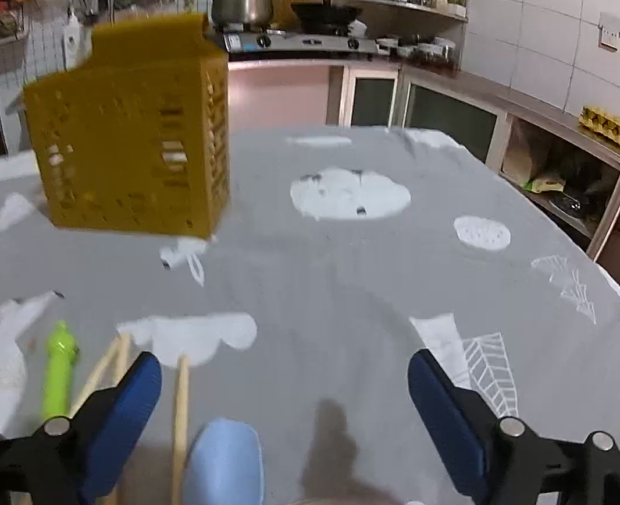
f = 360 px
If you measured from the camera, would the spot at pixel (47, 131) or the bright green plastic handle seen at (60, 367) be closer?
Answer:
the bright green plastic handle seen at (60, 367)
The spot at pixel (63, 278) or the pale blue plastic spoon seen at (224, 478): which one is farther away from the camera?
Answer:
the spot at pixel (63, 278)
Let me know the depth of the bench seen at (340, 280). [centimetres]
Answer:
23.1 centimetres
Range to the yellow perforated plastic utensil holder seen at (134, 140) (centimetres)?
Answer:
21.4 centimetres
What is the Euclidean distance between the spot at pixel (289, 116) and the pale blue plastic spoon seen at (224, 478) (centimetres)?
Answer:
135.3 centimetres
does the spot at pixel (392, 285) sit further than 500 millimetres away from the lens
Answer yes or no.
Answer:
no
